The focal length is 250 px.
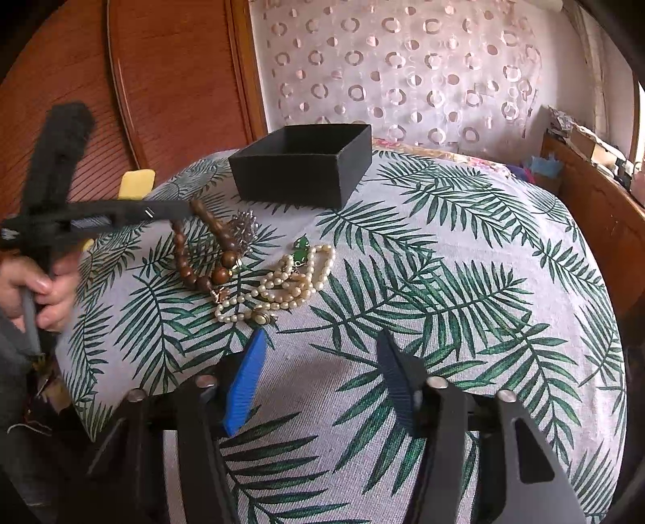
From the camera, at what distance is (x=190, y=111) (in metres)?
0.831

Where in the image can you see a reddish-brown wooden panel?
(169, 80)

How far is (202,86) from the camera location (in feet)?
2.697

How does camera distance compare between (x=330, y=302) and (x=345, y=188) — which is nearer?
(x=330, y=302)

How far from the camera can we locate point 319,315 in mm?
153

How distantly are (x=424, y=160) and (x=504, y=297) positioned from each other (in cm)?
24.9

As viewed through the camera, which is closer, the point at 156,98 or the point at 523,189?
the point at 523,189

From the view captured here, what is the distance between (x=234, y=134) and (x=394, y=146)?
884 millimetres

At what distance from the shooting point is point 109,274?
0.215 metres

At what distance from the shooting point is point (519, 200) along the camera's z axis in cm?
22.6

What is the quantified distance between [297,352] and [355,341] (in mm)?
34

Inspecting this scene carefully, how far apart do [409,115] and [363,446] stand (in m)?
2.130

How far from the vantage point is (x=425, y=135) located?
5.490 ft

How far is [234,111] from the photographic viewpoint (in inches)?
42.45

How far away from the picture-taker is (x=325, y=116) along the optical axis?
1.881 meters

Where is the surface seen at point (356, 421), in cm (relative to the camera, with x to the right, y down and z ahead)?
(1.7, 7.3, 10.4)

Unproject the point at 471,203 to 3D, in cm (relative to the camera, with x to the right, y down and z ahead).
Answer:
(16.2, -7.3, 22.6)

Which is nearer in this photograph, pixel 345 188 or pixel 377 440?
pixel 377 440
